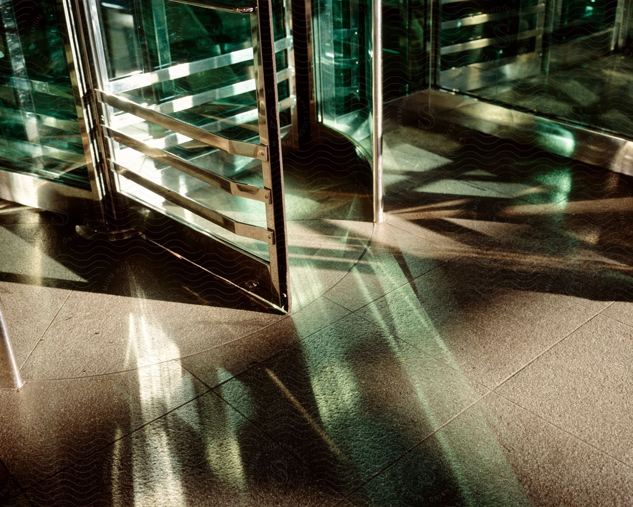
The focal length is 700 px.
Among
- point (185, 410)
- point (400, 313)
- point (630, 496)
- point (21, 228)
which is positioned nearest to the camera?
point (630, 496)

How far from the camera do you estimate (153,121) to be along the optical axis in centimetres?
328

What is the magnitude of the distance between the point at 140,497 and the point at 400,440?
857 millimetres

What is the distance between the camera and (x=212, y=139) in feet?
9.75

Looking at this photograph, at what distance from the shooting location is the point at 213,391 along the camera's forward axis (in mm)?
2643

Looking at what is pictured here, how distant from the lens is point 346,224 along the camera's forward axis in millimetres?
3859

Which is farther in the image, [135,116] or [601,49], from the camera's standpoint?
[601,49]

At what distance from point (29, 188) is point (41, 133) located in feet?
1.28

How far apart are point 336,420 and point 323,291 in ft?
2.95

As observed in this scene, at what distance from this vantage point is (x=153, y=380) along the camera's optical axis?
2.72 meters

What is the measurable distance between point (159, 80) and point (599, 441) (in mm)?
2527

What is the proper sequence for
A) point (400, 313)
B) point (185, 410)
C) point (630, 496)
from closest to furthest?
point (630, 496) → point (185, 410) → point (400, 313)

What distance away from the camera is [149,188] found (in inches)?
140

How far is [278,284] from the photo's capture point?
3084mm

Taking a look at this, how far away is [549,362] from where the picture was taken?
2703 millimetres

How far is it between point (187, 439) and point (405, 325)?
1.06 m

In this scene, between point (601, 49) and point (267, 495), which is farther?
point (601, 49)

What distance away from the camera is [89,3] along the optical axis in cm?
330

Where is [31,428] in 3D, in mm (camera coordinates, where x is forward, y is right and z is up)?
(2486, -1014, -622)

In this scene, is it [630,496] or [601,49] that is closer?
[630,496]

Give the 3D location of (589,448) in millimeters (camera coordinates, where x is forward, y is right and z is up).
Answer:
(2285, 893, -634)

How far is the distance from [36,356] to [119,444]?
742 mm

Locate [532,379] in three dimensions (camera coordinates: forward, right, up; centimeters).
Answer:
(262, 81, -47)
